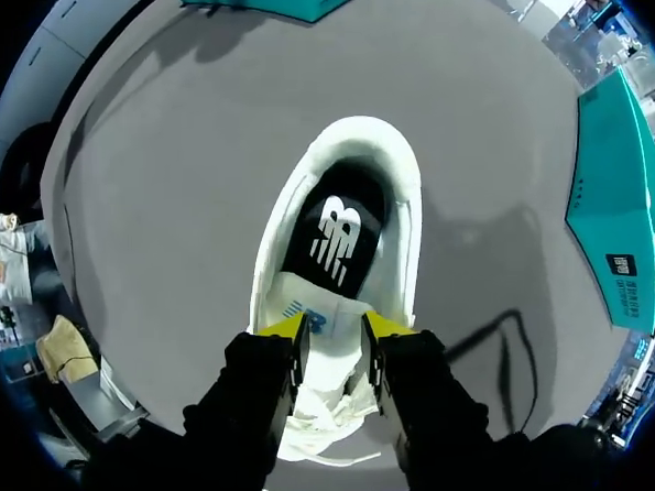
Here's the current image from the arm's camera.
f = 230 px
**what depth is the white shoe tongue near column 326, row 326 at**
12.0 centimeters

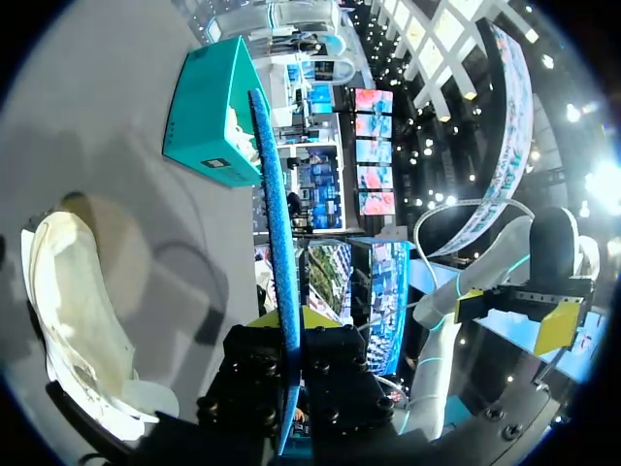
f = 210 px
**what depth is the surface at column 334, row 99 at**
600.3 centimeters

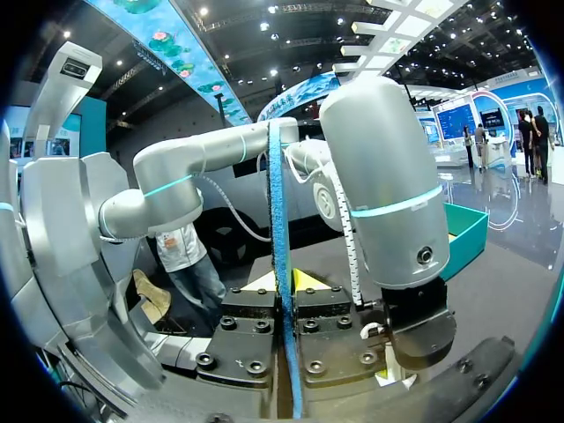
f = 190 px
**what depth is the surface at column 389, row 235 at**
13.0 centimeters

